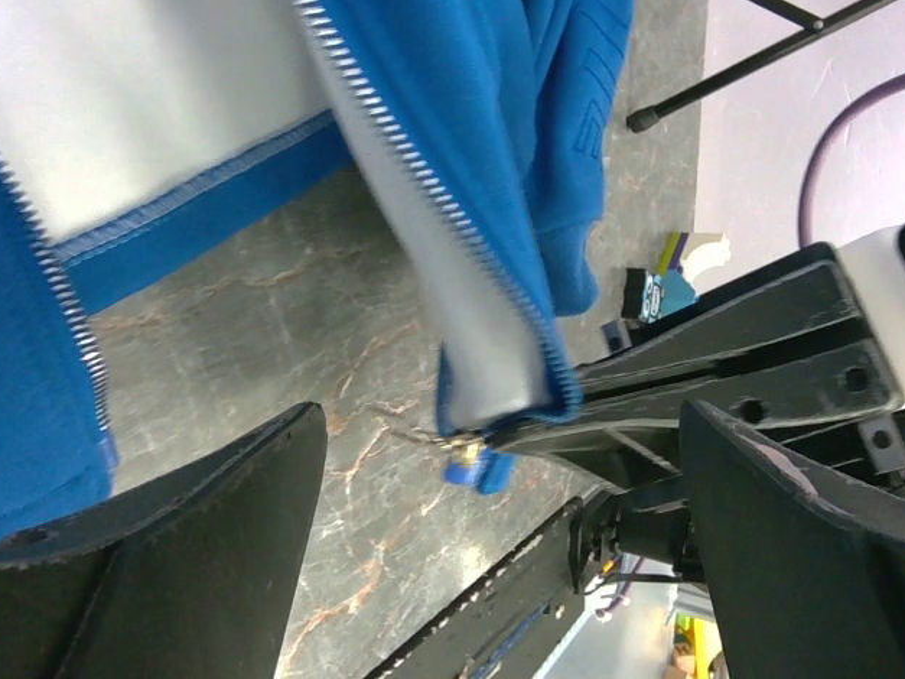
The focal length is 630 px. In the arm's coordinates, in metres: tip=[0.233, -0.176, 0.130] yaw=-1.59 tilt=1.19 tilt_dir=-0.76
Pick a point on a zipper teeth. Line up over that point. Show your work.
Zipper teeth: at (316, 20)
Where the gripper would land: (191, 367)
Offset right in the picture ≈ -0.027 m (measured in the arm's xy plane; from this camera angle, the point appears right of the landing spot)
Offset up in the picture ≈ 0.086 m
Picture right, in the arm's axes = (cos(yaw), sin(yaw)) = (cos(-1.59), sin(-1.59)) = (-0.019, -1.000)
Picture up, in the arm's axes = (-sin(yaw), cos(yaw)) = (1.000, -0.019)
Move = offset right × picture right + offset up × picture up = -0.027 × (-0.019, -1.000) + 0.086 × (1.000, -0.019) = (0.087, 0.025) m
Target = tip + move = (0.233, -0.176) + (0.087, 0.025) = (0.320, -0.151) m
Distance to move = √(0.087² + 0.025²) = 0.091 m
Lined up already (within 0.02 m)? 0.091 ≥ 0.02, so no
